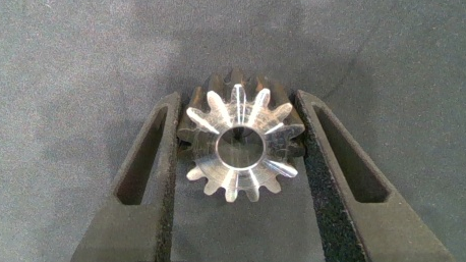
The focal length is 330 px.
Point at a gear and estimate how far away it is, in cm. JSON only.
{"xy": [243, 137], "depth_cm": 10.9}
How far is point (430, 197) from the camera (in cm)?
13.6
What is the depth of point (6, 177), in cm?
14.8
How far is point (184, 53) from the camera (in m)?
0.121
